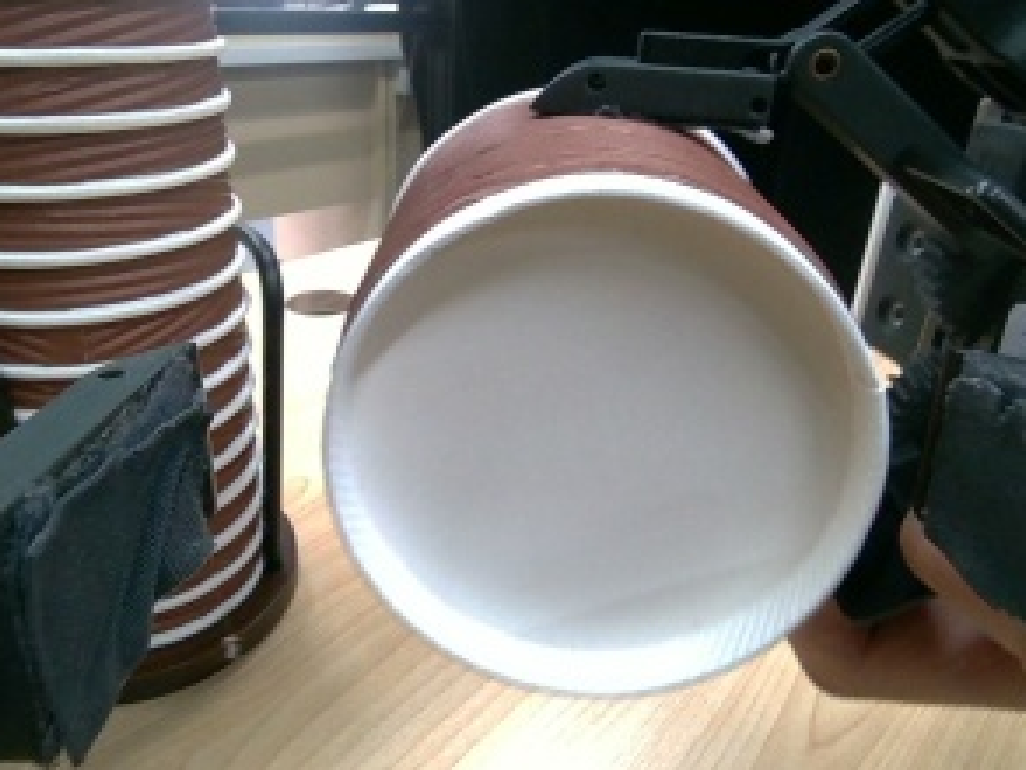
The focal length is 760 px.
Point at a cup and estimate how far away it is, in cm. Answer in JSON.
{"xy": [607, 442], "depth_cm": 7.0}
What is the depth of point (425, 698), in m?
0.242
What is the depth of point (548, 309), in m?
0.068
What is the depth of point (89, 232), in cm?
18.4
